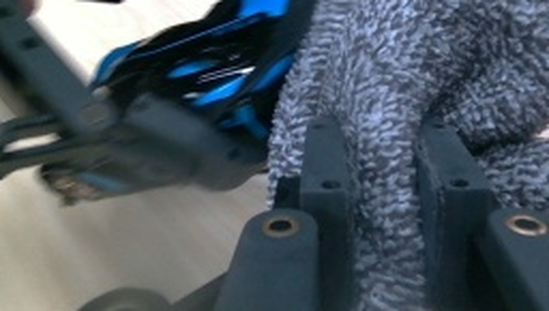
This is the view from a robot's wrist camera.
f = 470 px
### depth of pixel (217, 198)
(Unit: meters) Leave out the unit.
0.236

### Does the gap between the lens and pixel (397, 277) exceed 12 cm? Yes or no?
no

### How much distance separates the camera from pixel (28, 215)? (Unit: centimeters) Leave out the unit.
26.3

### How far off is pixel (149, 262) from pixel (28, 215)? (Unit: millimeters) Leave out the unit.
80

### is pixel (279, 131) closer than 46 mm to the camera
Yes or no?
no

